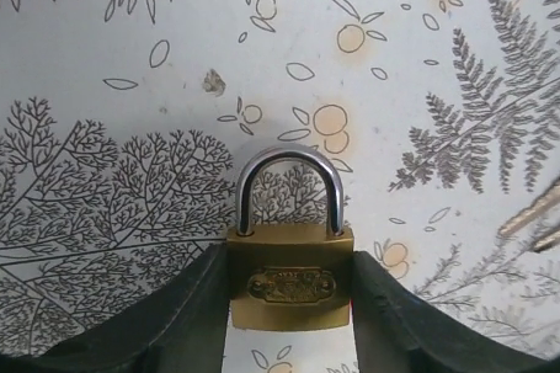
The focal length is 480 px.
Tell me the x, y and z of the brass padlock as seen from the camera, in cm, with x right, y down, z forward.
(-0.2, 2.0, 14.1)
